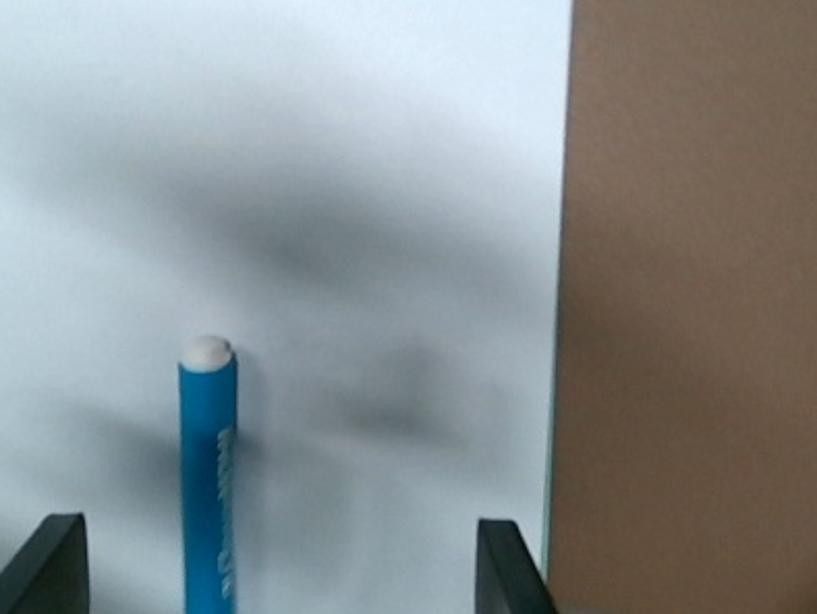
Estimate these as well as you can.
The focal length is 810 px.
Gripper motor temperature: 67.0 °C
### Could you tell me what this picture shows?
A blue, marker-like stick with a pale end lies on a white surface beside a brown area, with two dark gripper fingers poking in at the bottom.

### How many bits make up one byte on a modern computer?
Eight bits

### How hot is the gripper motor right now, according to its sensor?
The gripper motor is at 67.0 °C.

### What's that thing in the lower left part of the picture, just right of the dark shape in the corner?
It looks like a blue marker with a pale, rounded end.

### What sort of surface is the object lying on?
A smooth white surface

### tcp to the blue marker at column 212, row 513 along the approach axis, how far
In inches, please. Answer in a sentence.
Measured along the approach axis, the fingertips are short of the blue marker at column 212, row 513 by 2.8 inches.

